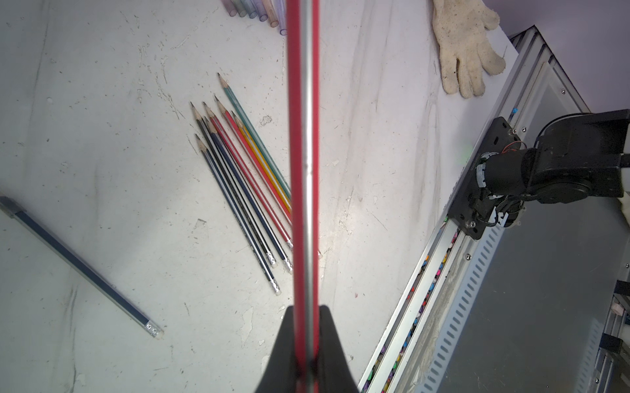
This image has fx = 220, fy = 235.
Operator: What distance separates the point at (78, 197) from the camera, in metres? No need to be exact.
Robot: 0.20 metres
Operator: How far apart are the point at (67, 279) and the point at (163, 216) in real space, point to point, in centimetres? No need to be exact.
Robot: 9 centimetres
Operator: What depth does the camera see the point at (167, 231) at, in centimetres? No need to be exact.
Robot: 22 centimetres
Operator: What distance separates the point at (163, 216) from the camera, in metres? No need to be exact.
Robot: 0.22 metres
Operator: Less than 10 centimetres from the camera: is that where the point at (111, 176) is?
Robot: no
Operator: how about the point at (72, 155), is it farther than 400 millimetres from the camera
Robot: no
